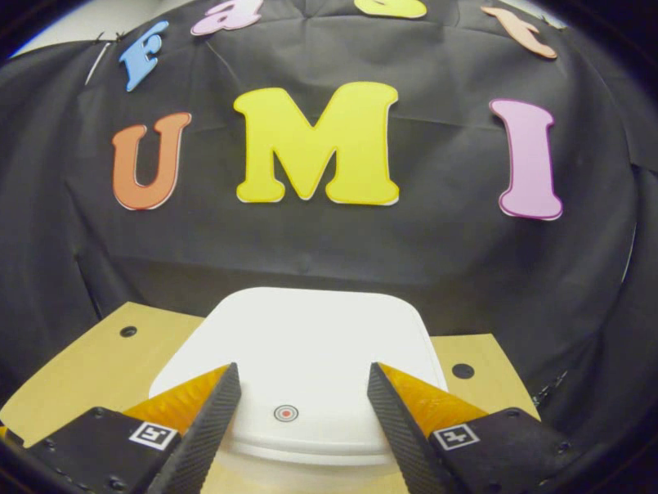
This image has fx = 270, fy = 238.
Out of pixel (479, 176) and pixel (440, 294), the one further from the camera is pixel (440, 294).
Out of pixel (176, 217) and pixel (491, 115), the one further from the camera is pixel (176, 217).
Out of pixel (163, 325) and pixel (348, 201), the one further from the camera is pixel (163, 325).
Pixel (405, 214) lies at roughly 509 mm from the camera.
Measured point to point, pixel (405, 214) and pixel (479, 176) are 183 mm apart.
